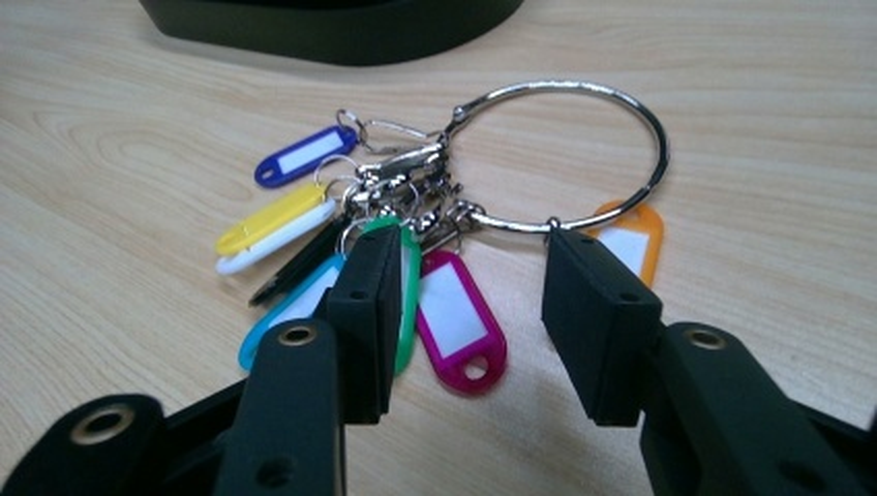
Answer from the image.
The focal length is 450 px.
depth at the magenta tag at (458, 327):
5 inches
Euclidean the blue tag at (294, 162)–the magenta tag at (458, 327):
4 inches
